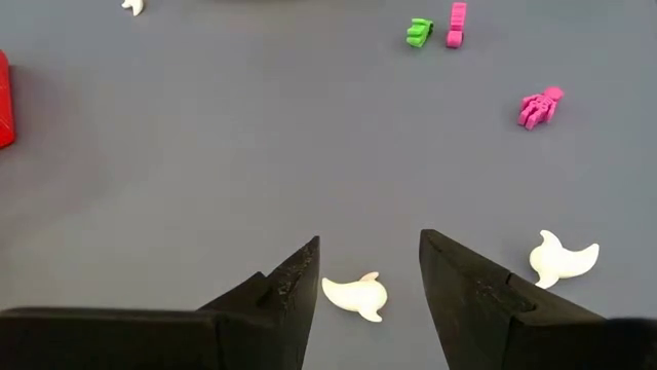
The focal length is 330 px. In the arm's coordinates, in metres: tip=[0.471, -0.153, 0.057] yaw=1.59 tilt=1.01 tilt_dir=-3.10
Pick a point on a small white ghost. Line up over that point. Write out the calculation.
Small white ghost: at (357, 294)
Where the gripper would land: (357, 298)
Gap right in the image ≈ 0.000 m
Gap up in the image ≈ 0.002 m
Image right, in the arm's axes = (cos(yaw), sin(yaw)) = (cos(1.59), sin(1.59)) = (-0.019, 1.000)
Image up, in the arm's axes = (-sin(yaw), cos(yaw)) = (-1.000, -0.019)
Move = gap right * image right + gap up * image up = 0.000 * (-0.019, 1.000) + 0.002 * (-1.000, -0.019) = (-0.002, 0.000) m
Goal = tip + move = (0.471, -0.153) + (-0.002, 0.000) = (0.469, -0.153) m
Distance to move = sqrt((-0.002)^2 + 0.000^2) = 0.002 m
Lined up already (within 0.02 m)? 0.002 < 0.02, so yes
